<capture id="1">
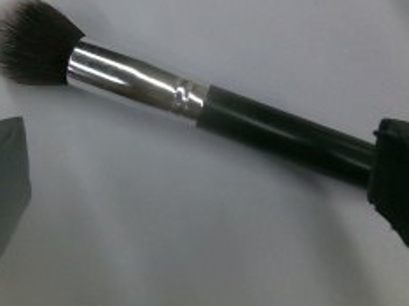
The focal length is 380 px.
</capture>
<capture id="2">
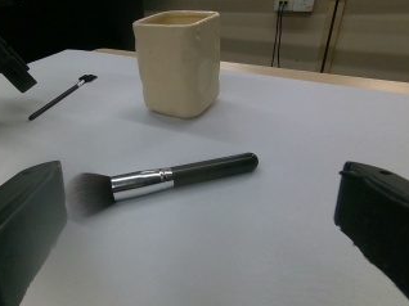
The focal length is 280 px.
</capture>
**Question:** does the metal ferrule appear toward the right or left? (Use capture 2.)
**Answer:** Left

